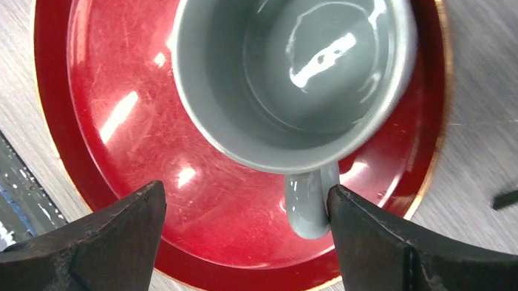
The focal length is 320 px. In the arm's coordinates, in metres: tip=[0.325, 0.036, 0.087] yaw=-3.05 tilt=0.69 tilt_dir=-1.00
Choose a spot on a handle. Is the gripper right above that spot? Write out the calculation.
Handle: at (307, 185)
Where the gripper would land: (288, 149)
Error right in the image ≈ 0.026 m
Error up in the image ≈ 0.004 m
Image right, in the arm's axes = (cos(yaw), sin(yaw)) = (cos(-3.05), sin(-3.05)) = (-0.996, -0.091)
Image up, in the arm's axes = (-sin(yaw), cos(yaw)) = (0.091, -0.996)
Move = error right * image right + error up * image up = 0.026 * (-0.996, -0.091) + 0.004 * (0.091, -0.996) = (-0.026, -0.006) m
Goal = tip + move = (0.325, 0.036) + (-0.026, -0.006) = (0.299, 0.030) m
Length of the move = sqrt((-0.026)^2 + (-0.006)^2) = 0.027 m
Lined up (within 0.02 m)? 0.027 >= 0.02, so no
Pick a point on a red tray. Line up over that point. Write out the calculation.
Red tray: at (128, 140)
Where the gripper would land: (288, 149)
Error right in the image ≈ -0.143 m
Error up in the image ≈ -0.007 m (as if seen from straight overhead; perspective puts the point's pixel above the landing spot)
Image right, in the arm's axes = (cos(yaw), sin(yaw)) = (cos(-3.05), sin(-3.05)) = (-0.996, -0.091)
Image up, in the arm's axes = (-sin(yaw), cos(yaw)) = (0.091, -0.996)
Move = error right * image right + error up * image up = -0.143 * (-0.996, -0.091) + (-0.007) * (0.091, -0.996) = (0.142, 0.020) m
Goal = tip + move = (0.325, 0.036) + (0.142, 0.020) = (0.467, 0.056) m
Length of the move = sqrt(0.142^2 + 0.020^2) = 0.143 m
Lined up before moving (within 0.02 m)? 0.143 >= 0.02, so no
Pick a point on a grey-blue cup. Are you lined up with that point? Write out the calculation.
Grey-blue cup: at (295, 49)
Where the gripper would land: (288, 149)
Error right in the image ≈ 0.008 m
Error up in the image ≈ 0.066 m
Image right, in the arm's axes = (cos(yaw), sin(yaw)) = (cos(-3.05), sin(-3.05)) = (-0.996, -0.091)
Image up, in the arm's axes = (-sin(yaw), cos(yaw)) = (0.091, -0.996)
Move = error right * image right + error up * image up = 0.008 * (-0.996, -0.091) + 0.066 * (0.091, -0.996) = (-0.002, -0.066) m
Goal = tip + move = (0.325, 0.036) + (-0.002, -0.066) = (0.323, -0.030) m
Length of the move = sqrt((-0.002)^2 + (-0.066)^2) = 0.066 m
Lined up (within 0.02 m)? 0.066 >= 0.02, so no
